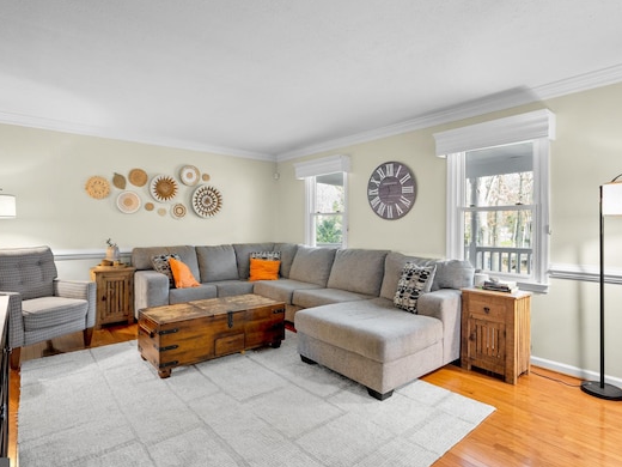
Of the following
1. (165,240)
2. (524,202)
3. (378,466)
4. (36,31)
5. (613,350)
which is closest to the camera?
(378,466)

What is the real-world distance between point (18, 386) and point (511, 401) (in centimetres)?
351

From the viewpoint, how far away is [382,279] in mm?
3907

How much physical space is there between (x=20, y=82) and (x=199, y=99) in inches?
55.7

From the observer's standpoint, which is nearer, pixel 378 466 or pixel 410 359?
pixel 378 466

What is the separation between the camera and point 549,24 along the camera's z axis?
2072 millimetres

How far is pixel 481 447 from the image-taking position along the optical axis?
1992 mm

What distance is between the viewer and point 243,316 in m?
3.23

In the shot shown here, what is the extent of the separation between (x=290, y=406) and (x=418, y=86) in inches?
106

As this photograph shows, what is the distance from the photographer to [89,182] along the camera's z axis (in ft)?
14.3

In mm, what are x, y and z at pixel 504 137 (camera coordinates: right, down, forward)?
(1707, -851, 3168)

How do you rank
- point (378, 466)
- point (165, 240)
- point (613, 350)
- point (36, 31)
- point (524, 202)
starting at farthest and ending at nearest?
point (165, 240), point (524, 202), point (613, 350), point (36, 31), point (378, 466)

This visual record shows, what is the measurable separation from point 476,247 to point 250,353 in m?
2.42

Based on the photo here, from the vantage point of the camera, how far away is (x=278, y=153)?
19.4 feet

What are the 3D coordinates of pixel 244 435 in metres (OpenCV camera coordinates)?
(-0.38, 1.15, 2.05)

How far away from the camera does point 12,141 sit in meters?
3.89

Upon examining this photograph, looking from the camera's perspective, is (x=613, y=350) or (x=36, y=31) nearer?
(x=36, y=31)

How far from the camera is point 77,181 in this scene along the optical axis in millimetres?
4292

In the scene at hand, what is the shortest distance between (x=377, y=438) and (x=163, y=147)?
441cm

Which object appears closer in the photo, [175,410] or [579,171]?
[175,410]

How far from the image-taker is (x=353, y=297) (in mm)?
3754

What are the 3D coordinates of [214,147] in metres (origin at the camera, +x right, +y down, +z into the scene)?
(-1.43, -1.28, 5.33)

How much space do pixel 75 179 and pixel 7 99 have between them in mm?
1081
